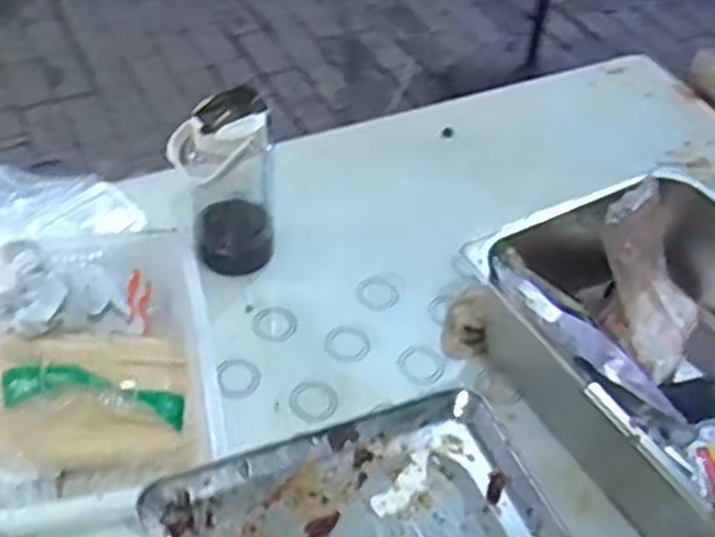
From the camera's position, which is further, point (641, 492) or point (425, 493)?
point (641, 492)

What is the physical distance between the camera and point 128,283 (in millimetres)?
1007

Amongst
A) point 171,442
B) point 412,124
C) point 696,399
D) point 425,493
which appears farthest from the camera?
point 412,124

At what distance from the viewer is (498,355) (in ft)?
3.414

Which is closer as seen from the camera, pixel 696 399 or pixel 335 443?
pixel 335 443

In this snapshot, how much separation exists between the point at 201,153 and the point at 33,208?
217 millimetres

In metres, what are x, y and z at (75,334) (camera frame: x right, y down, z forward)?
(-0.312, 0.073, 0.941)

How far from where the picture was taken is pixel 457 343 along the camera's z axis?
1048mm

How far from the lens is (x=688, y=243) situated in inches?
41.25

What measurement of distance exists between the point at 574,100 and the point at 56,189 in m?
0.793

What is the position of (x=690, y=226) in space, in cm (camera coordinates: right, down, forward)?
(38.0, -4.8, 103.7)

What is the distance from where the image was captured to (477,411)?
0.836 meters

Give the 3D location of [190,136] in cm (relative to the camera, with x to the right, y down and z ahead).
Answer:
(-19.4, -15.2, 98.9)

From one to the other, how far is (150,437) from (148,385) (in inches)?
3.56

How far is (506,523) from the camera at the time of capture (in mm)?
763

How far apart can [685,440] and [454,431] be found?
9.13 inches

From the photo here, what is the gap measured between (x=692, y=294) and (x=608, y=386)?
0.292 m

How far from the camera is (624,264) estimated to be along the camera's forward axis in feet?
3.223

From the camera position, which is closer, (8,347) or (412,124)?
(8,347)

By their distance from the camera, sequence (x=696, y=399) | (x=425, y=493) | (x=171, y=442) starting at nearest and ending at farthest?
1. (x=425, y=493)
2. (x=171, y=442)
3. (x=696, y=399)

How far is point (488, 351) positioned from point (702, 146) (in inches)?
20.88

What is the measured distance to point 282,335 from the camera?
1071 mm

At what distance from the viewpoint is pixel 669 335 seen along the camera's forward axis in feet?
3.245
